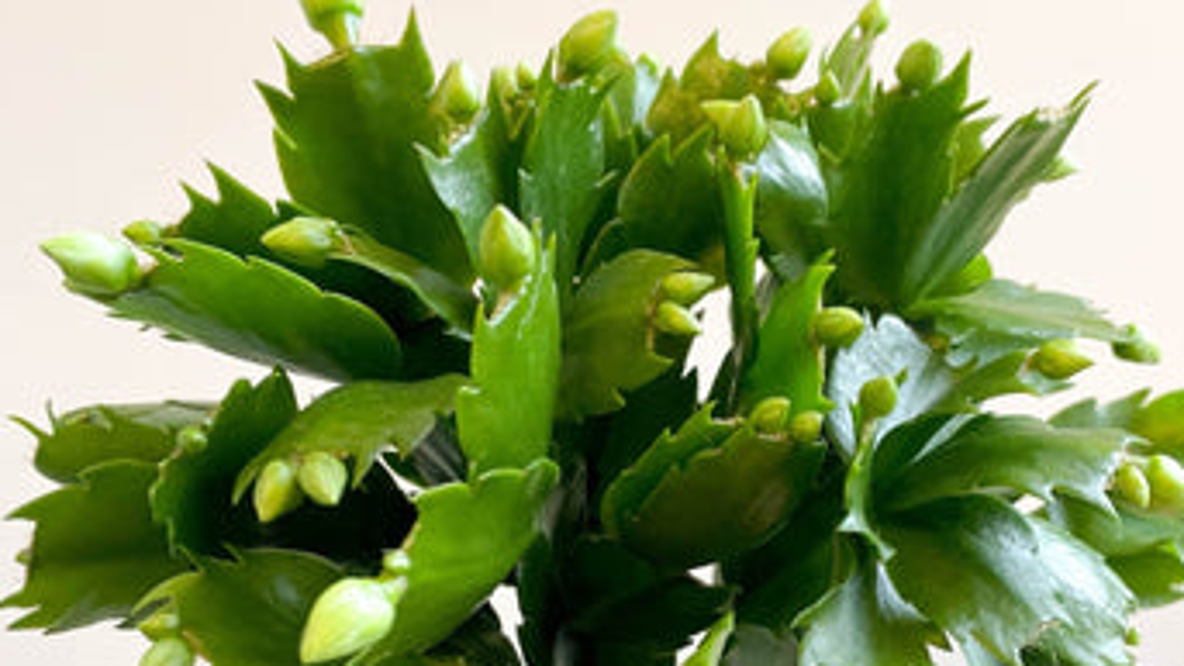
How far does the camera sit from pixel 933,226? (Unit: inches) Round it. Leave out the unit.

15

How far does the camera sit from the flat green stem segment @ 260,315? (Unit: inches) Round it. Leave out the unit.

14

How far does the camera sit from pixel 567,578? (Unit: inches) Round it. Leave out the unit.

16

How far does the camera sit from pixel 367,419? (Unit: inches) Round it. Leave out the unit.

13

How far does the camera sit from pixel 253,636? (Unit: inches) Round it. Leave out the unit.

14

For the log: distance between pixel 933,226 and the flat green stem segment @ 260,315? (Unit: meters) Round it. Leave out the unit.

0.11

